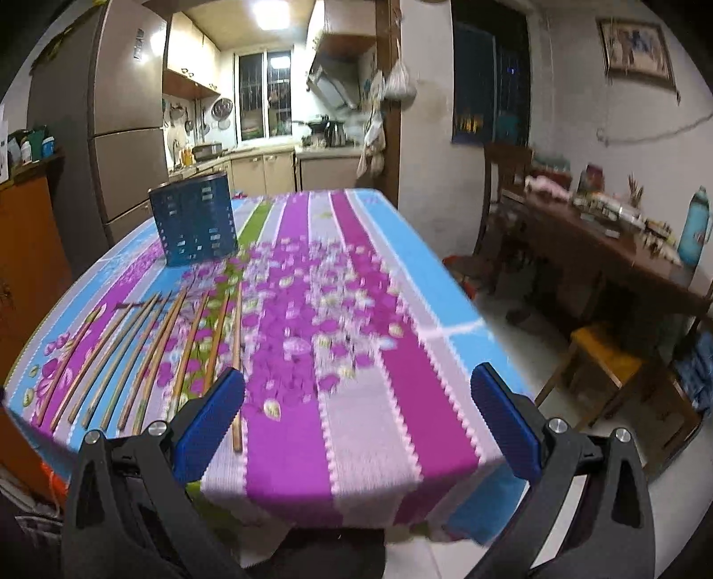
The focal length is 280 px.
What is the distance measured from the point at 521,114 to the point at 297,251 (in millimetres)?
2232

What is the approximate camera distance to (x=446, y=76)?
121.2cm

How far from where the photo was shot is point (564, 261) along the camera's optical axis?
0.725 meters

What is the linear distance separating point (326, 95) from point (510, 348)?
9.182 feet

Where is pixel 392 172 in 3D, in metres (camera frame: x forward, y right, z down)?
(1.531, 0.205, -0.739)

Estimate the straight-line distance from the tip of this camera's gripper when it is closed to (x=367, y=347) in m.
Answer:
0.134

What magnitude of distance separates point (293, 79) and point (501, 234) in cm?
318.6

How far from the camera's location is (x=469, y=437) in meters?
0.176

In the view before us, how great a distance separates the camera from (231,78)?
238.5 centimetres

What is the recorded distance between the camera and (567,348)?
1.075 m

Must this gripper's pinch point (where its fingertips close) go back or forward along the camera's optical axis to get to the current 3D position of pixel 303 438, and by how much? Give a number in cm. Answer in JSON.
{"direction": "forward", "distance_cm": 5.1}

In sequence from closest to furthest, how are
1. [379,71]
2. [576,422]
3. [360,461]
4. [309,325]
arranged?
[360,461], [309,325], [576,422], [379,71]

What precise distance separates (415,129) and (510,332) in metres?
1.255

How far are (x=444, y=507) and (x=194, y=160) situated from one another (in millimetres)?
3366

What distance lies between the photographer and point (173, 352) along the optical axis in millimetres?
243

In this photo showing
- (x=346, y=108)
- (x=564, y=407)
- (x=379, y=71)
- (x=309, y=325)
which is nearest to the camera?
(x=309, y=325)

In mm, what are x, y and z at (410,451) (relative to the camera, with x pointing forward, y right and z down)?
(171, 38, 113)

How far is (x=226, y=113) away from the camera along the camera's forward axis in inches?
103.09

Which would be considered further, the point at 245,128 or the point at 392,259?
the point at 245,128

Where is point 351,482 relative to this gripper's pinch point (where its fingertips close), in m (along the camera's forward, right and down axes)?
(0.023, -0.006, 0.090)

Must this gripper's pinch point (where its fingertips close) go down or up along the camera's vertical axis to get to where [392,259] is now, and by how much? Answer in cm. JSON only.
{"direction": "up", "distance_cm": 8.9}

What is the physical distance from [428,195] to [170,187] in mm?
1572

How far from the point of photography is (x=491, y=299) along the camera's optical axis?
148.0 cm

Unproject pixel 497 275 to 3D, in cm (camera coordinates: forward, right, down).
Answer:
(152.1, 84.9, -12.0)

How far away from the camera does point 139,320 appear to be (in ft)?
0.901

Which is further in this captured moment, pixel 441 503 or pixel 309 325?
pixel 309 325

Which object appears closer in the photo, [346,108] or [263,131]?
[346,108]
